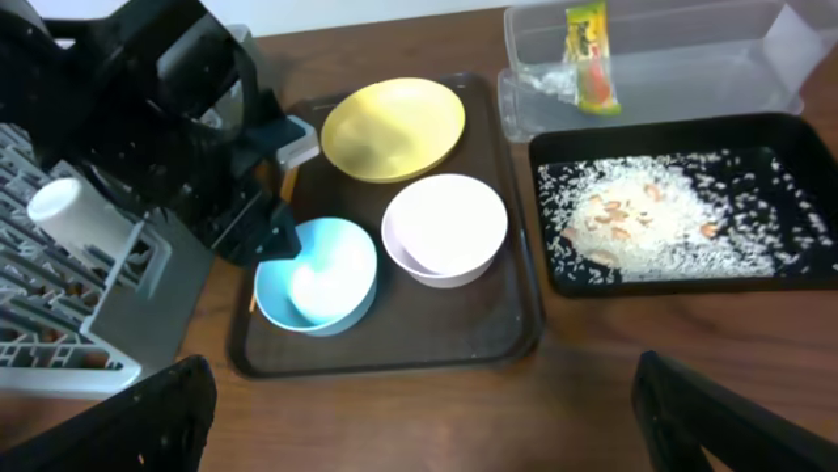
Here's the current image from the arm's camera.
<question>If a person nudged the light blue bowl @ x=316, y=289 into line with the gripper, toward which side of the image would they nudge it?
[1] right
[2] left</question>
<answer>[1]</answer>
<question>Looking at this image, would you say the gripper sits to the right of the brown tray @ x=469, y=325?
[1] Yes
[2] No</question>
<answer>[2]</answer>
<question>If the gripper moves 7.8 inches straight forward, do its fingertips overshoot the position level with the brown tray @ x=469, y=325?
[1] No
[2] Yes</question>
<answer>[1]</answer>
